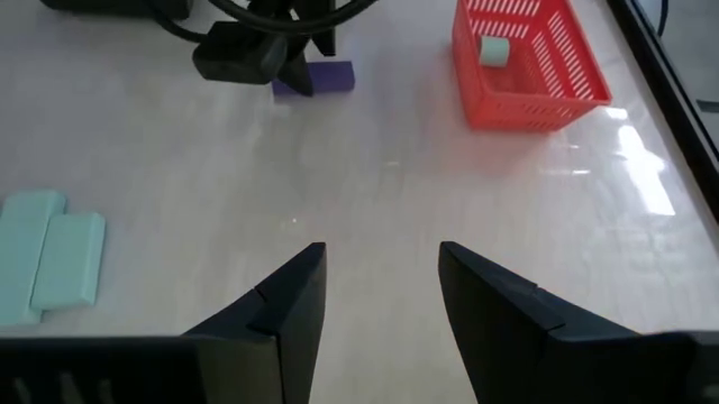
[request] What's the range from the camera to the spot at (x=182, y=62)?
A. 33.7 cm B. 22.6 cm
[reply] A.
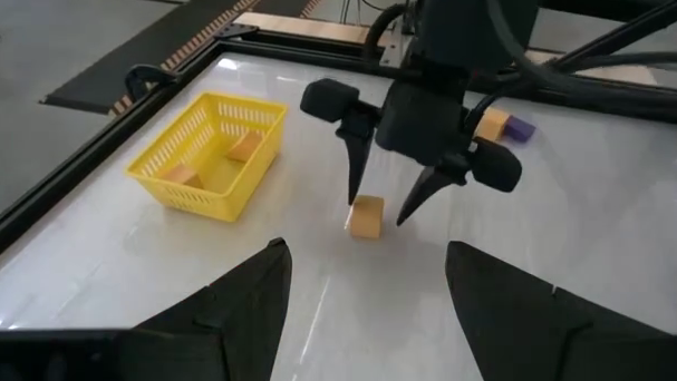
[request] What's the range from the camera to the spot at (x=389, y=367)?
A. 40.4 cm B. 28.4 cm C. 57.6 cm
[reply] B.
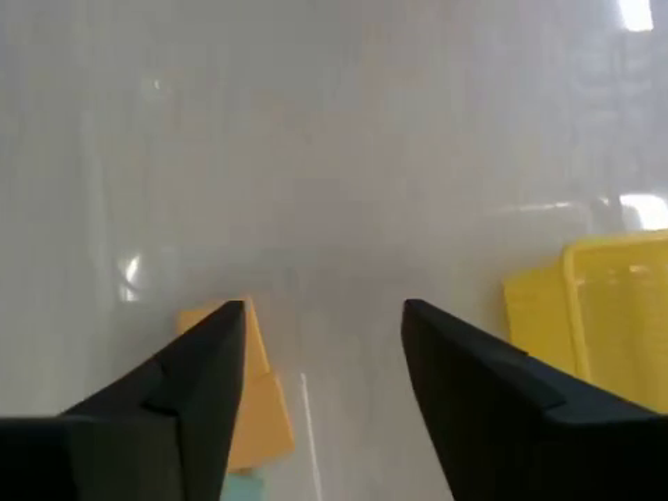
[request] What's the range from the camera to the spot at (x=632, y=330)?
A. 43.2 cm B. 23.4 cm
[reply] B.
